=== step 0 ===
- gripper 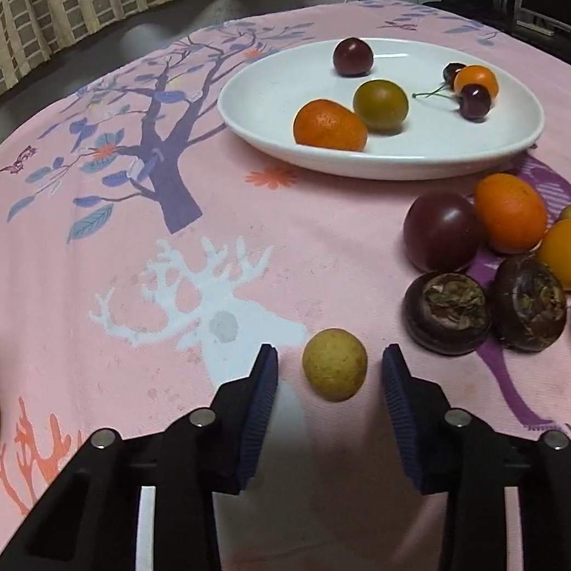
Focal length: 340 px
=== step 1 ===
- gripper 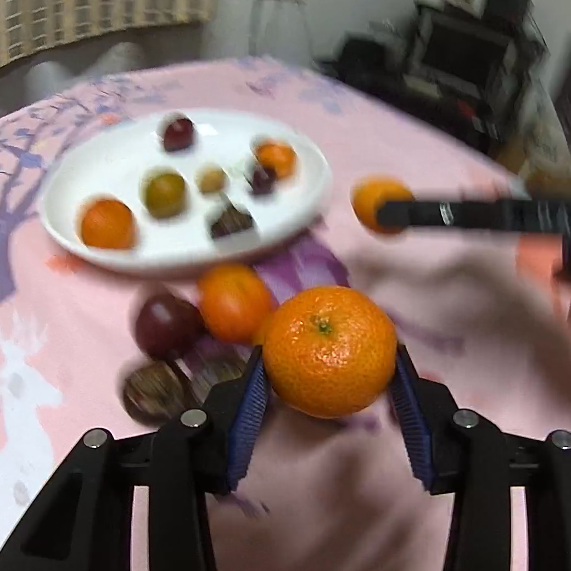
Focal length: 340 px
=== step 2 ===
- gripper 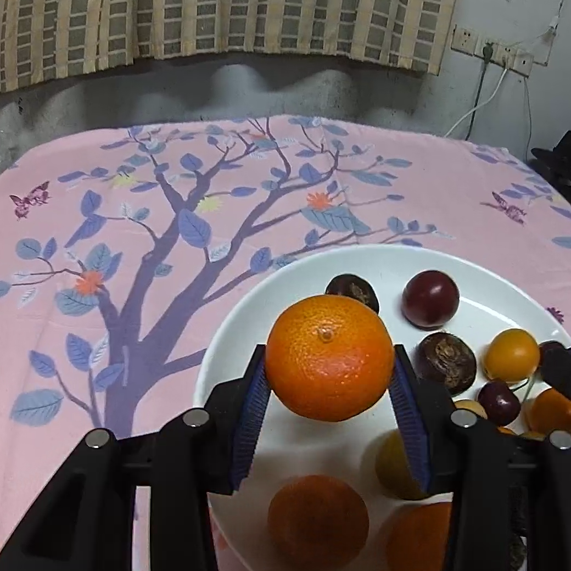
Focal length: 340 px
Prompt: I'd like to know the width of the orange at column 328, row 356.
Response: 0.041 m

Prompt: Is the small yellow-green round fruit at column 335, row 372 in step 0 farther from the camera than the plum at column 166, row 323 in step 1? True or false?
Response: false

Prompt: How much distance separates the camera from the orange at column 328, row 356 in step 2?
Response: 0.094 m

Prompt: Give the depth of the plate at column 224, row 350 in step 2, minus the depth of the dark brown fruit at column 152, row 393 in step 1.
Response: 0.036 m

